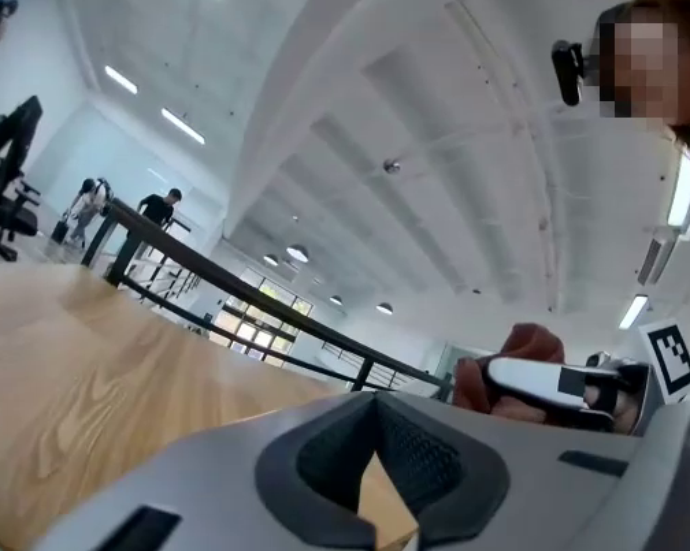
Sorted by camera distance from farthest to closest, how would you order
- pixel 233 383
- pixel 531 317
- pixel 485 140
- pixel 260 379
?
pixel 531 317 → pixel 485 140 → pixel 260 379 → pixel 233 383

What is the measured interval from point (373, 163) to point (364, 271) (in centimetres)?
389.7

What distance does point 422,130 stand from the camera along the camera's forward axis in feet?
7.78

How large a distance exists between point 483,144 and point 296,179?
4.05 metres

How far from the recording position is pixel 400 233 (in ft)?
14.88

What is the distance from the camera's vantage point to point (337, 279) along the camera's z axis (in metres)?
8.29

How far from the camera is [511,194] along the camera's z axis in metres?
2.33

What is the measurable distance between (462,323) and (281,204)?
666.4 cm

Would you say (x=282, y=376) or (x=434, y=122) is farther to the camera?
(x=434, y=122)

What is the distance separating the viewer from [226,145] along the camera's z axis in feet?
13.57

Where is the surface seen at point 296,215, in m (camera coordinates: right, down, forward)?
(-1.454, -1.791, 6.103)

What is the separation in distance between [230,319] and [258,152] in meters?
7.19

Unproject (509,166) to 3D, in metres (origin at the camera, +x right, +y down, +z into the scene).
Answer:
(2.041, -1.464, 2.012)

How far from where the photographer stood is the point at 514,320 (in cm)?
453.5

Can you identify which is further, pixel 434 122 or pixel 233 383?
pixel 434 122

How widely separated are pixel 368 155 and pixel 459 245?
2531 mm

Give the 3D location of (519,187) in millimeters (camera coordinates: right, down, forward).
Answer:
(2323, -1264, 2154)

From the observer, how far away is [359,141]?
3.12m

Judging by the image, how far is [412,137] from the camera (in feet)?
8.36

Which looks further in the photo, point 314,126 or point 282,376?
point 314,126

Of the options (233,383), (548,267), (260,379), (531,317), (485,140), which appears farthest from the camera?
(531,317)

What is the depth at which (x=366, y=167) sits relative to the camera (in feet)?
11.59

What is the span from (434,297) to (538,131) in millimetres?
5119
